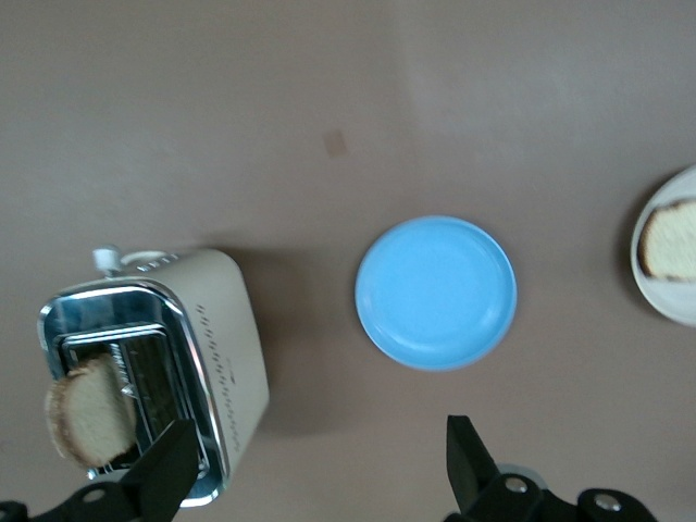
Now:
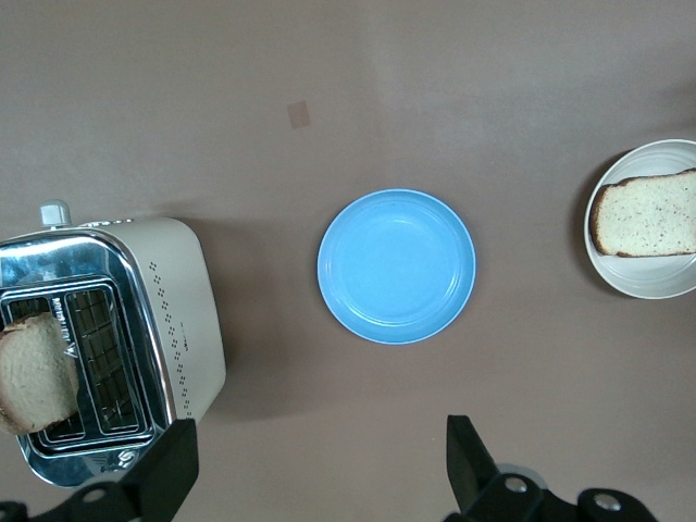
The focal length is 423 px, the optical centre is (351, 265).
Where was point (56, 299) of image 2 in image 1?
[114, 344]
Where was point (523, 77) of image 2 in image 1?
[567, 97]
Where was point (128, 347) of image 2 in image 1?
[181, 387]
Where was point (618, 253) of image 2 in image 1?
[667, 277]
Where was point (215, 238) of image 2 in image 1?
[256, 266]
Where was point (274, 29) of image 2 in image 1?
[309, 60]
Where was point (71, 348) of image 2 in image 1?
[129, 389]
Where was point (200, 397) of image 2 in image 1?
[247, 427]
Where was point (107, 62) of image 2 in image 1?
[149, 99]
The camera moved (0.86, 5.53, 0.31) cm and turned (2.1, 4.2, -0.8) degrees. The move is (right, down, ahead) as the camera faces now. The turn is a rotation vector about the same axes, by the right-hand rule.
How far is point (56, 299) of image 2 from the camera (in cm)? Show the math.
Same point in image 1: (114, 344)
Lens distortion: small
Without the rotation = (114, 344) rotated by (-2.1, -4.2, 0.8) degrees = (68, 360)
Disparity in y = 360 - 299 = 61 px
Pixels from centre = 360 - 265 = 95 px
Depth = (focal length * move down - pixels from centre * move ahead) / disparity = (423 * 5.53 - 95 * 0.31) / 61 = (2339.19 - 29.45) / 61 = 2309.74 / 61 = 37.9 cm
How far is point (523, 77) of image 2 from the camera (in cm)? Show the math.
Same point in image 1: (567, 97)
Lens distortion: small
Without the rotation = (567, 97) rotated by (-2.1, -4.2, 0.8) degrees = (529, 123)
Disparity in y = 123 - 77 = 46 px
Pixels from centre = 123 - 265 = -142 px
Depth = (focal length * move down - pixels from centre * move ahead) / disparity = (423 * 5.53 - (-142) * 0.31) / 46 = (2339.19 - (-44.02)) / 46 = 2383.21 / 46 = 51.8 cm
